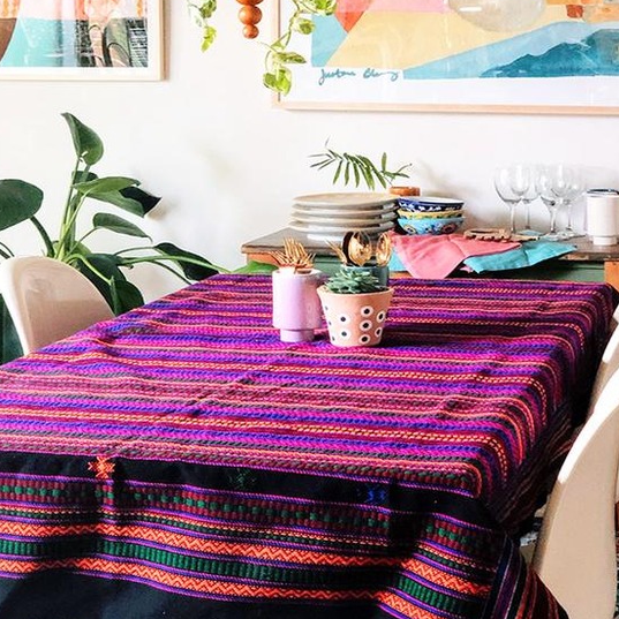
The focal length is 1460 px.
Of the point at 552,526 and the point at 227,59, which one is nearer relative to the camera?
the point at 552,526

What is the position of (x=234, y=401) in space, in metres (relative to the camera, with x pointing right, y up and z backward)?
(-0.11, -0.14, -2.17)

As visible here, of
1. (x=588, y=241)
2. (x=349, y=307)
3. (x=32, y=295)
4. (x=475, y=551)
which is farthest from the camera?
(x=588, y=241)

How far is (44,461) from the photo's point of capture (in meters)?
1.86

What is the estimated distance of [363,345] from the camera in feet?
8.53

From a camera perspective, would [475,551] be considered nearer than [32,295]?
Yes

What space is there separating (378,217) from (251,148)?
83 cm

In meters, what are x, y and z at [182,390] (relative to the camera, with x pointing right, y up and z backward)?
(-0.20, -0.12, -2.25)

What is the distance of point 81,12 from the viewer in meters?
4.60

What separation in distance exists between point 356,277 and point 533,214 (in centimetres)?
188

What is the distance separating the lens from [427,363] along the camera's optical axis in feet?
8.05

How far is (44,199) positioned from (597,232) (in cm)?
183

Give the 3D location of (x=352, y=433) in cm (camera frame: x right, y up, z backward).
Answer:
(6, -17, -199)

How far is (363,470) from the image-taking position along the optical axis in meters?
1.80

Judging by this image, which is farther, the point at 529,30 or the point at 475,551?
the point at 529,30

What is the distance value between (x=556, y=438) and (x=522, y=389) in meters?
0.23

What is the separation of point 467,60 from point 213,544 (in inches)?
109

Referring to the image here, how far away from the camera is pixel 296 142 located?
452 cm

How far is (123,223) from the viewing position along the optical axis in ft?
14.6

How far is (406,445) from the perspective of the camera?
1.93 metres

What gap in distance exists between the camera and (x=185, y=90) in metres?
4.59

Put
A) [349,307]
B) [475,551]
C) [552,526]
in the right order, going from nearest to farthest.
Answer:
[475,551] → [552,526] → [349,307]

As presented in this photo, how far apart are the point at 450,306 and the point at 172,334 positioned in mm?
642
